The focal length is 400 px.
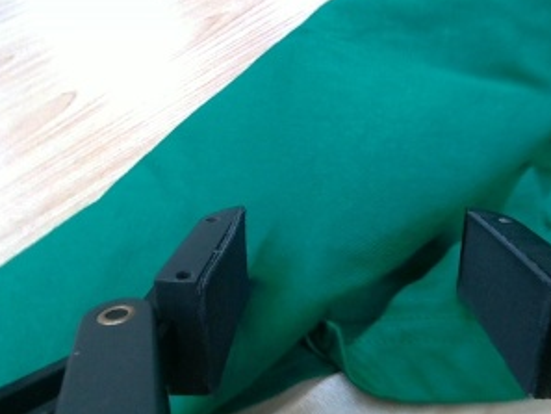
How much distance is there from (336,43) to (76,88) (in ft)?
0.460

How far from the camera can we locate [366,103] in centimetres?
12.3

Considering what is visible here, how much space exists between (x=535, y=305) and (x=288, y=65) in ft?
0.367

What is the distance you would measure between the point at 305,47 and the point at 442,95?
0.056 metres

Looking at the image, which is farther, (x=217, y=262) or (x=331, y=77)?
(x=331, y=77)

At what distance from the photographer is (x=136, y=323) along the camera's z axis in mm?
65

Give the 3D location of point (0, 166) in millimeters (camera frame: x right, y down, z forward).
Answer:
(-121, -18, 193)

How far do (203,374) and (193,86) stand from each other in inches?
6.09

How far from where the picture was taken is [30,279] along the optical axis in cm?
13.1

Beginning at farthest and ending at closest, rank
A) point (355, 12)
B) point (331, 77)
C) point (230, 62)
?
point (230, 62) → point (355, 12) → point (331, 77)

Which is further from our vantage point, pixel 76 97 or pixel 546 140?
pixel 76 97

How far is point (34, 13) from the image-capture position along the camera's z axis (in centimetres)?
27.2

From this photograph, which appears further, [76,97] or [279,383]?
[76,97]

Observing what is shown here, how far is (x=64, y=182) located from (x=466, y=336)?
0.538 ft

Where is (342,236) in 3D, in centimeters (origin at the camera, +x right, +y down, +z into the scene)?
(1.7, 0.7, 9.9)

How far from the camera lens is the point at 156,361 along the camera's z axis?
0.057m

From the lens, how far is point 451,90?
0.120 m

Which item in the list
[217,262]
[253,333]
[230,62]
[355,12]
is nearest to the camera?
[217,262]

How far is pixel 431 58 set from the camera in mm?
135

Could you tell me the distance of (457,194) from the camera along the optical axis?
9.9cm

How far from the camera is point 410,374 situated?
8.8 cm

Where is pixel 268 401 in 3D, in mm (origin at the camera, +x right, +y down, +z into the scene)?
(-2, 48, 100)

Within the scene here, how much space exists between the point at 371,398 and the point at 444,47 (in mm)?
117
